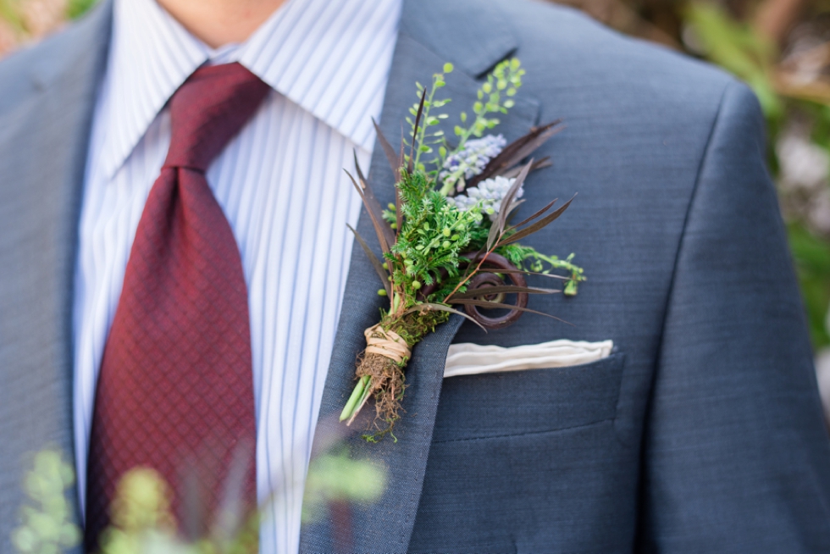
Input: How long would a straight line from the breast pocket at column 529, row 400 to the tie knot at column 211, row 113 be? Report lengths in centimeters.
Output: 21.6 cm
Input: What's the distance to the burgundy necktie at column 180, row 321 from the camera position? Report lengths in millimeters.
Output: 377 mm
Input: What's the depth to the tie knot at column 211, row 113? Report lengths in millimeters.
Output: 405 mm
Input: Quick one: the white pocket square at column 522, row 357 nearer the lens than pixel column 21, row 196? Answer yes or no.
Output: yes
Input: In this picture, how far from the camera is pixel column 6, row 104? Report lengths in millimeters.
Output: 485 mm
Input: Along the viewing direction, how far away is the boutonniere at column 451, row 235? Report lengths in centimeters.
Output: 32.5 cm
